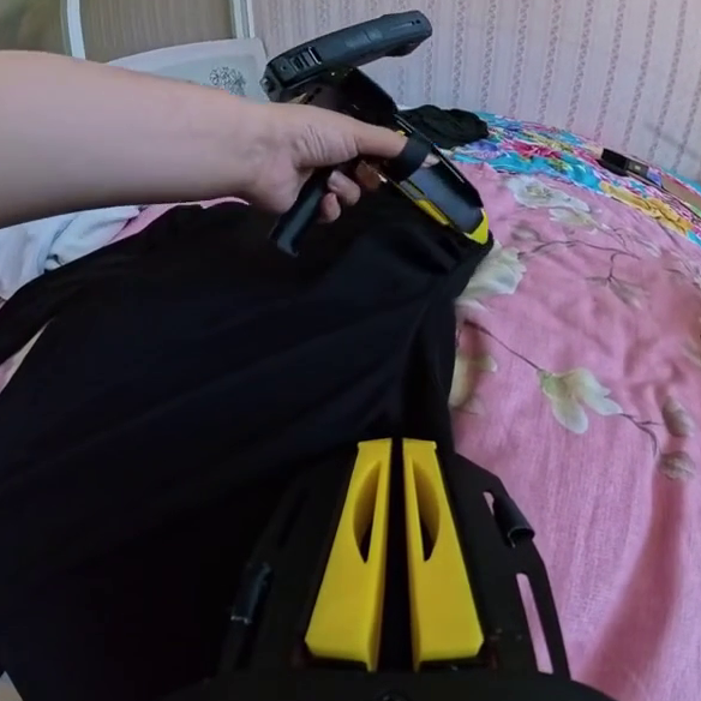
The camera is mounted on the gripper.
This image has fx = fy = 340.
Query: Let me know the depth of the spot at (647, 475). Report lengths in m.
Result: 0.118m
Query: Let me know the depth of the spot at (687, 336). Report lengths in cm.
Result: 19.7cm
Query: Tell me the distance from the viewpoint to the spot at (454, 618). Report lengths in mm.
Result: 48mm
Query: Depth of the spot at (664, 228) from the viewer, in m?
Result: 0.396m
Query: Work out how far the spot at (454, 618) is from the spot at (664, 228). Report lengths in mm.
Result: 661mm
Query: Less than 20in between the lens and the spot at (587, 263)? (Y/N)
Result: Y
